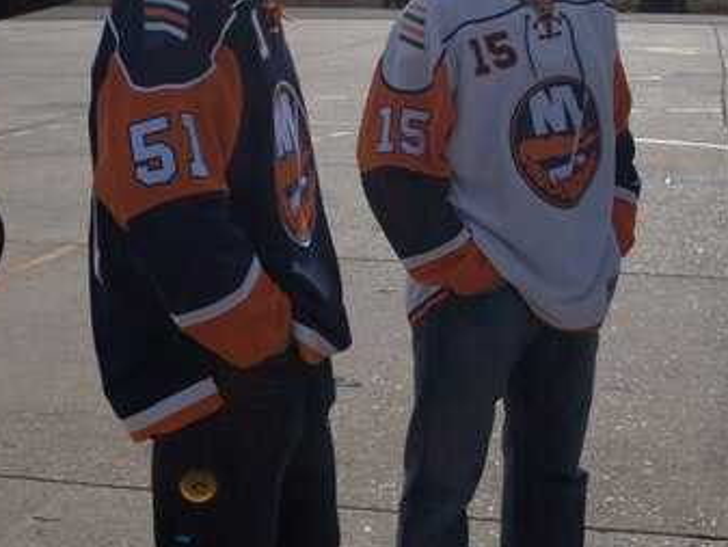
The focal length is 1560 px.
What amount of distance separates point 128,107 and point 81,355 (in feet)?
12.7

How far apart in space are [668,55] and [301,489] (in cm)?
2274

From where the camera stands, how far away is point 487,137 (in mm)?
3522

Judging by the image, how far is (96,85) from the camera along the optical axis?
2.76 metres

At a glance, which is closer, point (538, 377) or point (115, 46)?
point (115, 46)

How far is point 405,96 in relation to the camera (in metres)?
3.53

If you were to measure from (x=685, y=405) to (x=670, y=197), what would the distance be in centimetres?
481

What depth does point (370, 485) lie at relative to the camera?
16.5 feet

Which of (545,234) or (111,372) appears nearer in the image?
(111,372)

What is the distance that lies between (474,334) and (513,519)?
0.53 meters

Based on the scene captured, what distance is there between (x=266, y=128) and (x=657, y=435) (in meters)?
3.14

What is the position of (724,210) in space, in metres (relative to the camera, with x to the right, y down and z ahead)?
(2.21, -0.39, 10.09)

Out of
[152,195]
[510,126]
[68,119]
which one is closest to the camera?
[152,195]

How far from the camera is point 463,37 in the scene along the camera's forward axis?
3520mm

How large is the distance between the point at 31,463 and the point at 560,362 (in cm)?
209

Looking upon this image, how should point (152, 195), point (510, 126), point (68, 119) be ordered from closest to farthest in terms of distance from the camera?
point (152, 195)
point (510, 126)
point (68, 119)

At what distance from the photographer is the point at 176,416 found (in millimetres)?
2723

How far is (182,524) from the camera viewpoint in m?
2.80

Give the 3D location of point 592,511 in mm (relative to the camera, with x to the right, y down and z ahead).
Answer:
(687, 723, 4869)

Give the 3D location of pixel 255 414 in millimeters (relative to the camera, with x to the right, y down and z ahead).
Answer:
(-192, 250, 2769)

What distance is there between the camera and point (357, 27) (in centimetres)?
3206

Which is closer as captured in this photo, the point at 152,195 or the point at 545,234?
the point at 152,195

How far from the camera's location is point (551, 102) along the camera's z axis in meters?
3.57
